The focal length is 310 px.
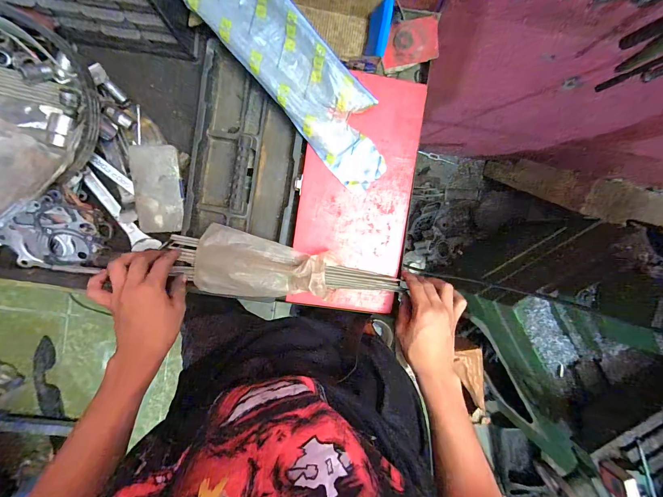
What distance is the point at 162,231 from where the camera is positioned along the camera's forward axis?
49.3 centimetres

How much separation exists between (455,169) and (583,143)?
0.43 meters

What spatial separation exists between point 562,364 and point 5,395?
1837mm

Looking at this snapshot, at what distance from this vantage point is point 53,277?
492 millimetres

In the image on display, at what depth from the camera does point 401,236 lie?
0.51m

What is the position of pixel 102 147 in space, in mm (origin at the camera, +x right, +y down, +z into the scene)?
(-342, -152, 469)

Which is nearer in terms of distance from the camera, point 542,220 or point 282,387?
point 282,387

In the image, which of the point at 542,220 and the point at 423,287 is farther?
the point at 542,220

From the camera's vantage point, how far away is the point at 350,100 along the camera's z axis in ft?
1.52

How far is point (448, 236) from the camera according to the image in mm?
1257

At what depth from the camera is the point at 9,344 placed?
1215mm

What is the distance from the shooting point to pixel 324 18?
0.50m

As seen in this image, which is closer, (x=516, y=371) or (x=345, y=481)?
(x=345, y=481)

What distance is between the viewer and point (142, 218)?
1.564ft

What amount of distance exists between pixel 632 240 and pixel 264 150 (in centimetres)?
92.2

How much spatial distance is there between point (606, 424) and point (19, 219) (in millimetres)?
1216

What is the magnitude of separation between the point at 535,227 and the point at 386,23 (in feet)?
3.19

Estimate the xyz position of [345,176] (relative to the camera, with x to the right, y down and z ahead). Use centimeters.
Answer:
(2.3, -11.5, 49.8)

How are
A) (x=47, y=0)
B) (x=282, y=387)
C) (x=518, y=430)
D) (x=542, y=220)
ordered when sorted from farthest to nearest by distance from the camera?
(x=518, y=430) → (x=542, y=220) → (x=47, y=0) → (x=282, y=387)

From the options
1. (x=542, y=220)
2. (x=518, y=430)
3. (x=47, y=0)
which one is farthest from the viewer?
(x=518, y=430)

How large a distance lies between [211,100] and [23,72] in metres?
0.23

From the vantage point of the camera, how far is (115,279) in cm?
40.4

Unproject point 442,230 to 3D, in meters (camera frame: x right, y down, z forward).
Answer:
(0.426, -0.069, 1.200)
